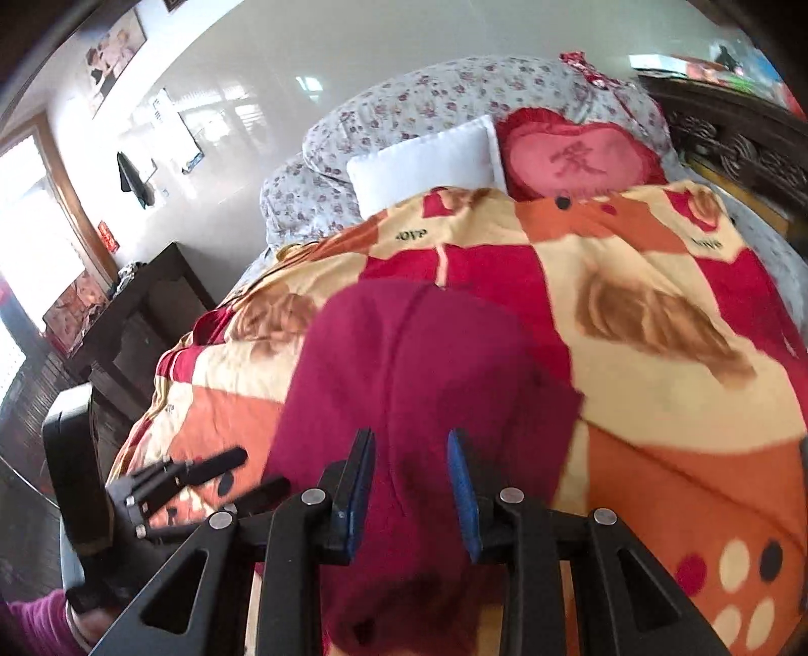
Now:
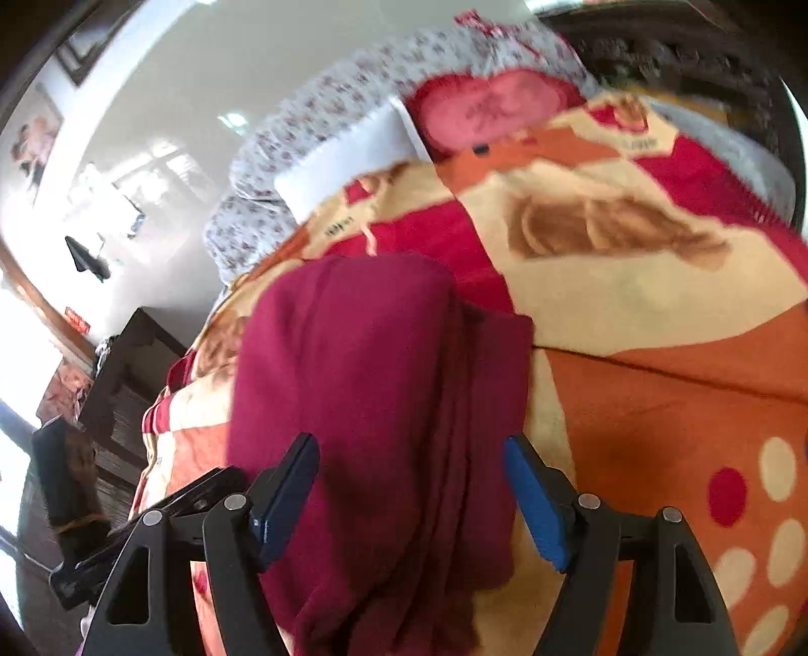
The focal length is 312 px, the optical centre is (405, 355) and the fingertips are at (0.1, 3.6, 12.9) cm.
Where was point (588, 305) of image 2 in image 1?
[628, 393]
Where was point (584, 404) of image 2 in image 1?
[606, 478]
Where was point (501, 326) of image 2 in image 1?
[556, 393]
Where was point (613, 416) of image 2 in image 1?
[625, 493]
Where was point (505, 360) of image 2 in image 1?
[553, 424]
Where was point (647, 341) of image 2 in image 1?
[668, 440]
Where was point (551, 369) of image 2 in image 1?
[588, 443]
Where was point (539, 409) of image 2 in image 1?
[569, 473]
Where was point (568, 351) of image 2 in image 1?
[605, 431]
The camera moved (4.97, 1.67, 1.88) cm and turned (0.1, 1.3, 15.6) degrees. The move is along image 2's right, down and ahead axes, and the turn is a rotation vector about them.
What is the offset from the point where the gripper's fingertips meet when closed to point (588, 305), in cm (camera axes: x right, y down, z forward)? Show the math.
Same point in image 1: (628, 393)
Lens distortion: too large to triangulate
Depth ≈ 16.7 cm
Right of the camera ≈ 11.3 cm
Down from the camera ≈ -3.1 cm
From the fingertips = (right, down, depth) - fingertips = (11.3, -3.1, 16.7) - (0.1, 3.6, 12.9) = (11.2, -6.7, 3.8) cm
Between the fingers? no
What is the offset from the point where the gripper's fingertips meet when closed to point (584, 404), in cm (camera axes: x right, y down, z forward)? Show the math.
Same point in image 1: (606, 478)
Lens distortion: too large to triangulate
Depth ≈ 15.2 cm
Right of the camera ≈ 10.0 cm
Down from the camera ≈ 2.8 cm
From the fingertips = (right, down, depth) - fingertips = (10.0, 2.8, 15.2) - (0.1, 3.6, 12.9) = (9.9, -0.8, 2.3) cm
Between the fingers? no
